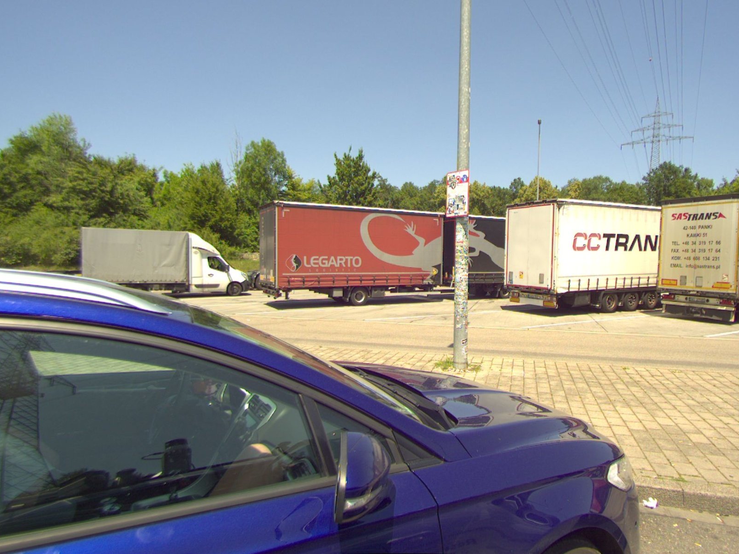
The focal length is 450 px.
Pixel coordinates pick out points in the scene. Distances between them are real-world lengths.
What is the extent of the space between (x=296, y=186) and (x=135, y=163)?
54.9 ft

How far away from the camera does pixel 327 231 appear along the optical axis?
18.5m

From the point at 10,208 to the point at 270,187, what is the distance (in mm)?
21555

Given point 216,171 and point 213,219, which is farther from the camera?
point 216,171

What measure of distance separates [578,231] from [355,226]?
28.5ft

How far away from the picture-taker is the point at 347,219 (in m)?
18.8

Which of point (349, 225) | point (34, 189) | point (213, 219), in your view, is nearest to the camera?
point (349, 225)

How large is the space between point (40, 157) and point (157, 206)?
407 inches

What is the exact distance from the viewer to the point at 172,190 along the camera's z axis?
4259 centimetres

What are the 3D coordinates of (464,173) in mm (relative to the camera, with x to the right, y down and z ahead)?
(1352, -1403, 6352)

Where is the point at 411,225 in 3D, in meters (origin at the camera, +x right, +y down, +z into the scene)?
(1.90, -2.19, 20.28)

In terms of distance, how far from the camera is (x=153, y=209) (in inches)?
1644

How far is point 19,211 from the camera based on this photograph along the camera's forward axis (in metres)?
41.0

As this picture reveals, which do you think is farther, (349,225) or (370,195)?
(370,195)

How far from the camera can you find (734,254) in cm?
1342

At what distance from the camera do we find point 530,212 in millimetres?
16254

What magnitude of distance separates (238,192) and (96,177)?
35.5 ft

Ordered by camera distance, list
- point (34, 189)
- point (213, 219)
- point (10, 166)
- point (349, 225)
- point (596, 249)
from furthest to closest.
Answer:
point (34, 189)
point (10, 166)
point (213, 219)
point (349, 225)
point (596, 249)

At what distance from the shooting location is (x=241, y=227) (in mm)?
41488

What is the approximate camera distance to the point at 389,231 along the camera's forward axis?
777 inches

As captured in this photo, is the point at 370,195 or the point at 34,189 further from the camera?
the point at 34,189

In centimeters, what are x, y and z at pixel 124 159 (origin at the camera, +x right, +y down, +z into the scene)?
(-2362, -1088, 4581)

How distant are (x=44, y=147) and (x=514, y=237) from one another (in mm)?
42449
